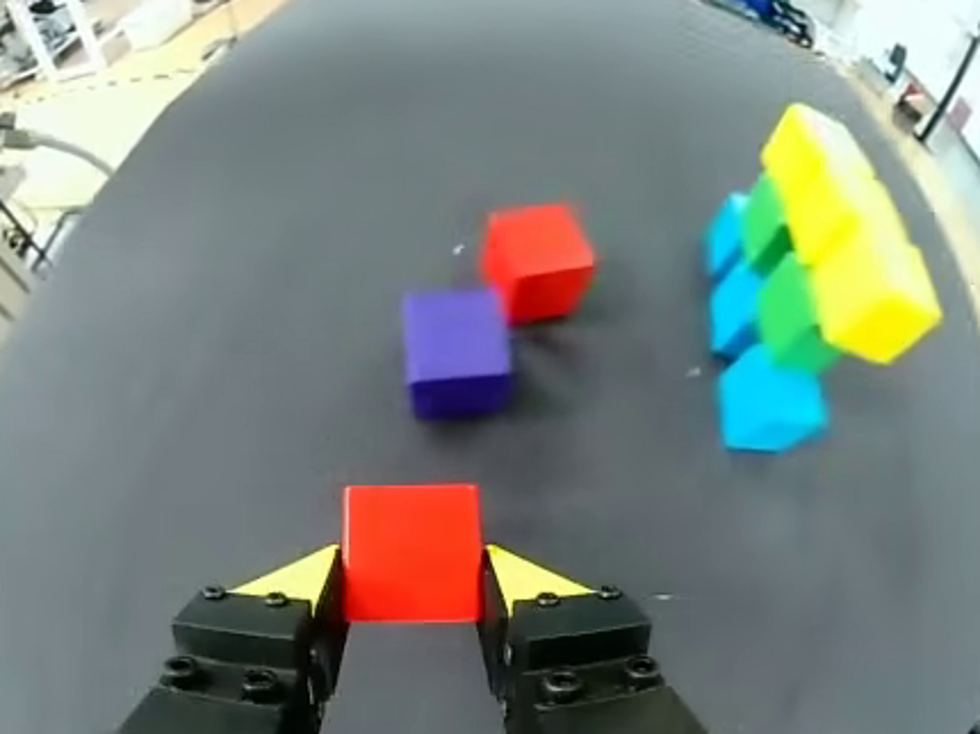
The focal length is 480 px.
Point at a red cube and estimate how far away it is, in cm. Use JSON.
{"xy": [539, 258], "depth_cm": 15.5}
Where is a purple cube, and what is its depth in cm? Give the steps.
Pixel: (456, 343)
Opposite edges: (453, 289), (461, 414)
Apparent size = sqrt((461 - 453)^2 + (414 - 289)^2) = 125 px
Actual size: about 4.0 cm
Distance from the camera = focal length * actual size / apparent size = 480 * 4.0 / 125 = 15.4 cm
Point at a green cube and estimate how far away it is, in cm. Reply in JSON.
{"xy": [791, 338], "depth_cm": 12.6}
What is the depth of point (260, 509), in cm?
14.8
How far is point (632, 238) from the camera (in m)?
0.20
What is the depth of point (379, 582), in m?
0.09
